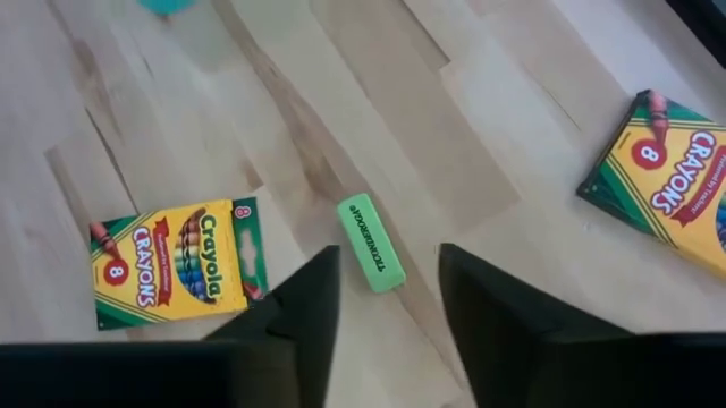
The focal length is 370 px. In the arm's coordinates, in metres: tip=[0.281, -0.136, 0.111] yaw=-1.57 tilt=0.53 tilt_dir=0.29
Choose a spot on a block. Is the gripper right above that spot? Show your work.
Block: at (371, 243)
Where the gripper would land: (410, 261)
Gap right in the image ≈ -0.022 m
Gap up in the image ≈ 0.010 m
Image right, in the arm's axes = (cos(yaw), sin(yaw)) = (cos(-1.57), sin(-1.57)) = (0.001, -1.000)
Image up, in the arm's axes = (-sin(yaw), cos(yaw)) = (1.000, 0.001)
Move = gap right × image right + gap up × image up = -0.022 × (0.001, -1.000) + 0.010 × (1.000, 0.001) = (0.010, 0.022) m
New position = tip + move = (0.281, -0.136) + (0.010, 0.022) = (0.291, -0.114) m
Distance to move = √(0.010² + 0.022²) = 0.024 m
Lined up (within 0.02 m)? 0.024 ≥ 0.02, so no
